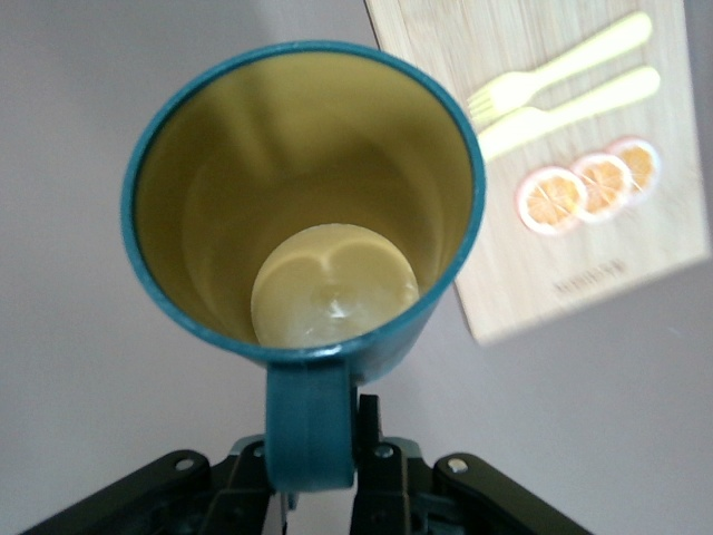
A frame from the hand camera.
Which is closer: point <133, 120>, point <650, 280>?
Point <133, 120>.
Point to the wooden cutting board, then give the depth in cm.
<523, 285>, 40.2 cm
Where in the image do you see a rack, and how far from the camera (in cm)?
I can't see the rack here.
Estimate depth: point <459, 338>. (Unit: cm)
42.6 cm.
